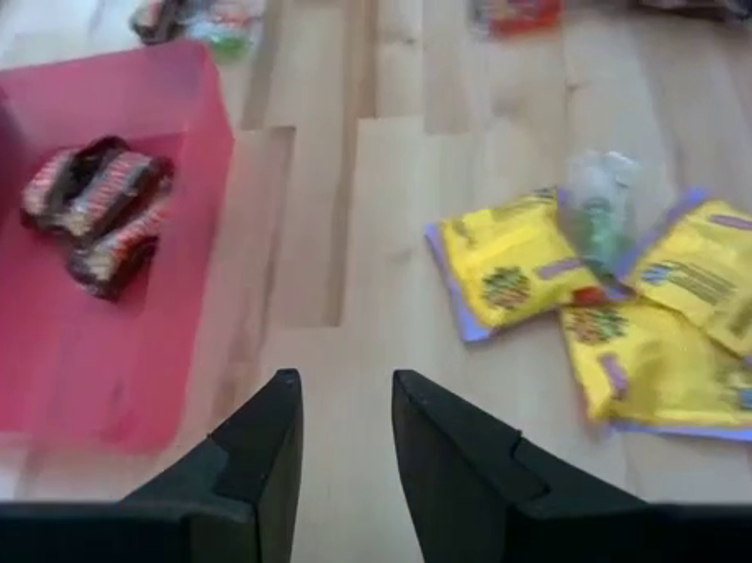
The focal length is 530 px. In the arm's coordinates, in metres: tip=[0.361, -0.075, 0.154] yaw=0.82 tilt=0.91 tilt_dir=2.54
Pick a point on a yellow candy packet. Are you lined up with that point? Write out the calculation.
Yellow candy packet: pixel (667, 385)
Spot straight below the gripper: (388, 516)
Error right in the image ≈ 0.125 m
Error up in the image ≈ 0.046 m
Image right, in the arm's axes = (cos(yaw), sin(yaw)) = (cos(0.82), sin(0.82)) = (0.682, 0.731)
Image up, in the arm's axes = (-sin(yaw), cos(yaw)) = (-0.731, 0.682)
Move = error right × image right + error up × image up = 0.125 × (0.682, 0.731) + 0.046 × (-0.731, 0.682) = (0.052, 0.123) m
Target = tip + move = (0.361, -0.075) + (0.052, 0.123) = (0.413, 0.048) m
Length of the move = √(0.052² + 0.123²) = 0.134 m
Lined up (within 0.02 m)? 0.134 ≥ 0.02, so no
